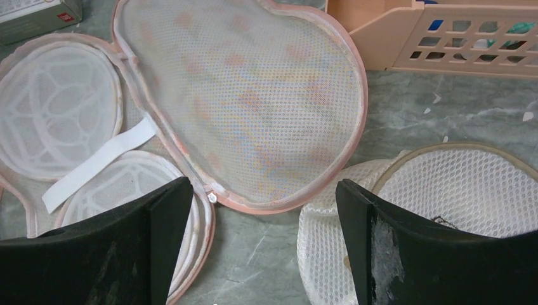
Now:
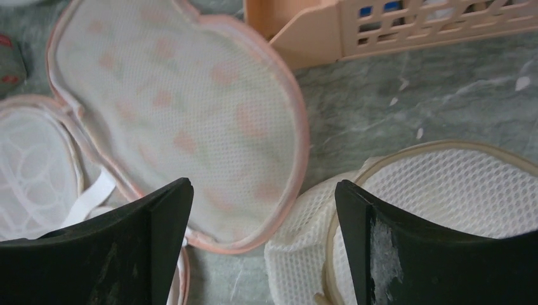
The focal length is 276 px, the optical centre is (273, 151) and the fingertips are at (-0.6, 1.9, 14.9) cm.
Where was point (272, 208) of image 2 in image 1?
[321, 171]
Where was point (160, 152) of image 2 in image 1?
[220, 106]
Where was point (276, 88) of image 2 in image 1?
[348, 70]
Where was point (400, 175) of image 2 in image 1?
[433, 164]
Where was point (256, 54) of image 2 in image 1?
[337, 39]
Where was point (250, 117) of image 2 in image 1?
[319, 88]
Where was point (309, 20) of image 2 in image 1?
[397, 17]
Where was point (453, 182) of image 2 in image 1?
[475, 177]
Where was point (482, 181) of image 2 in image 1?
[497, 180]
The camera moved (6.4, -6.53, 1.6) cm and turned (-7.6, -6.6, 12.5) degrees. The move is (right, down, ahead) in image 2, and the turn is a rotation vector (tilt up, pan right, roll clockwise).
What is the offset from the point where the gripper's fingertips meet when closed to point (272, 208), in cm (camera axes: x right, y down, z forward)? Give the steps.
Same point in image 1: (321, 171)
Lens distortion: small
With the camera's turn undone = (321, 171) rotated by (7.6, 6.6, -12.5) degrees = (354, 120)
Parallax in y = 120 − 208 = -88 px
Pixels from centre = 120 − 151 = -31 px
Depth = (focal length × move down − pixels from centre × move ahead) / parallax = (276 × (-6.53) − (-31) × 1.6) / (-88) = (-1802.28 − (-49.6)) / (-88) = -1752.68 / (-88) = 19.9 cm
Right of the camera = (x − centre x) × depth / focal length = (272 − 273) × 19.9 / 276 = -0.1 cm
Down from the camera = (y − centre y) × depth / focal length = (208 − 151) × 19.9 / 276 = 4.1 cm
Offset = (right, down, depth) − fingertips = (-0.1, 4.1, 19.9) − (-0.6, 1.9, 14.9) = (0.5, 2.2, 5.0) cm
Is that point where the fingertips would close? no
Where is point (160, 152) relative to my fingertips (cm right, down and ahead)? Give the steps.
Same point in image 1: (220, 106)
Lens distortion: small
With the camera's turn undone = (220, 106) rotated by (7.6, 6.6, -12.5) degrees = (239, 78)
Parallax in x = 239 − 160 = 79 px
Pixels from centre = 239 − 273 = -34 px
Depth = (focal length × move right − pixels from centre × move ahead) / parallax = (276 × 6.4 − (-34) × 1.6) / 79 = (1766.4 − (-54.4)) / 79 = 1820.8 / 79 = 23.0 cm
Right of the camera = (x − centre x) × depth / focal length = (160 − 273) × 23.0 / 276 = -9.4 cm
Down from the camera = (y − centre y) × depth / focal length = (152 − 151) × 23.0 / 276 = 0.1 cm
Offset = (right, down, depth) − fingertips = (-9.4, 0.1, 23.0) − (-0.6, 1.9, 14.9) = (-8.8, -1.8, 8.1) cm
Is that point where the fingertips would close? no
